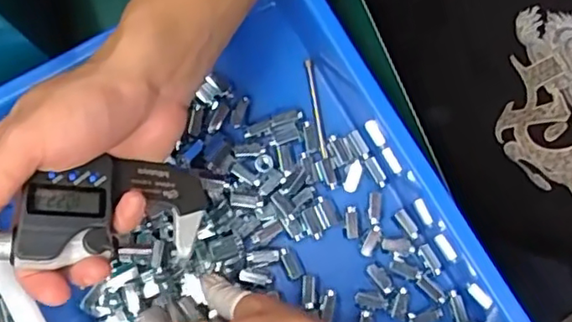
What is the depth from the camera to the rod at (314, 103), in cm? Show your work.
Opposite edges: (307, 58), (325, 159)
Real span across the line of sight ≈ 7.1 cm
Span in pixels = √((325 - 307)² + (159 - 58)²) = 103 px
Focal length ≈ 610 px
Distance from the camera = focal length · real span / span in pixels = 610 · 7.1 / 103 = 42.0 cm
